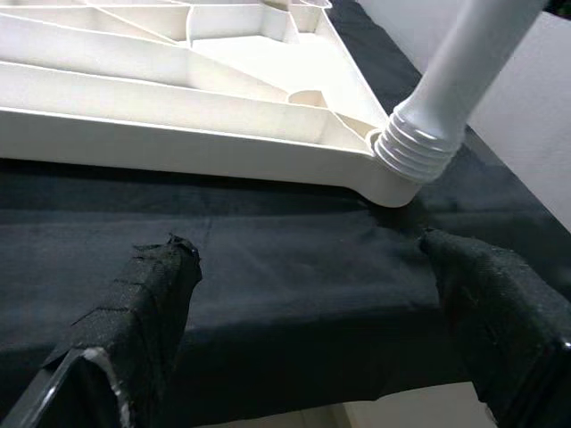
est. distance pixel (3, 112) to pixel (537, 304) (mm) = 267
est. distance pixel (95, 206) to pixel (146, 334) (mm) = 188
est. distance pixel (121, 187) to pixel (438, 121) (mm) = 216
camera depth of pixel (3, 112) (mm) = 210
pixel (146, 334) depth (mm) = 69
